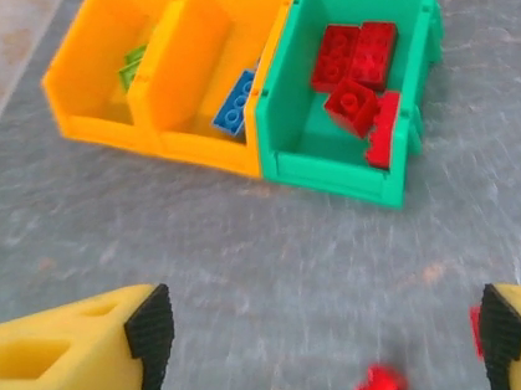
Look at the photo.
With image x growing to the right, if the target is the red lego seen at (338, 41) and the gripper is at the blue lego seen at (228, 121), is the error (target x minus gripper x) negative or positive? Positive
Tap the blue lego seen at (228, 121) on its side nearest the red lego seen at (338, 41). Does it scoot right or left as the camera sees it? Left
